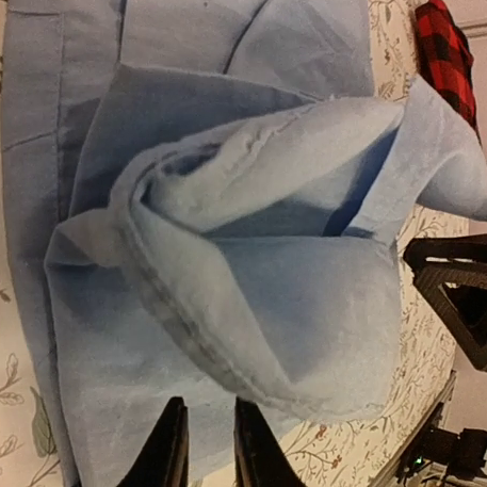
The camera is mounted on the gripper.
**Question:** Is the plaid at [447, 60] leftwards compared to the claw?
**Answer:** No

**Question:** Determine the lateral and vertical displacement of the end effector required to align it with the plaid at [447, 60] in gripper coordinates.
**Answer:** Right by 10.8 inches / up by 4.7 inches

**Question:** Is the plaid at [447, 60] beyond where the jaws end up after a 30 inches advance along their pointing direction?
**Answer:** No

